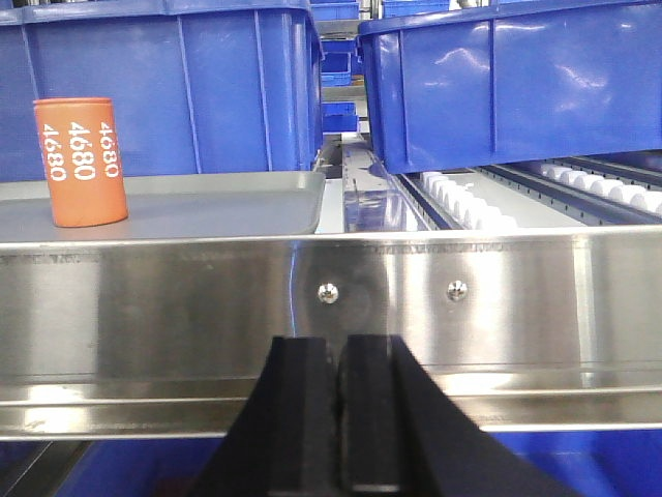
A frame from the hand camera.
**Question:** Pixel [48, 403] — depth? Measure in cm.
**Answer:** around 23.6cm

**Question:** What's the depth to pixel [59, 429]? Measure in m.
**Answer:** around 0.236m

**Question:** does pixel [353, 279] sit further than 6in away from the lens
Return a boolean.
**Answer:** true

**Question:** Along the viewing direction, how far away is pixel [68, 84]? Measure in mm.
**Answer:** around 458mm

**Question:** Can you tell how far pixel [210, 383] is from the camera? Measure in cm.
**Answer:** around 23.1cm

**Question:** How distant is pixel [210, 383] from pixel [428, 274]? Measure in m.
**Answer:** around 0.109m

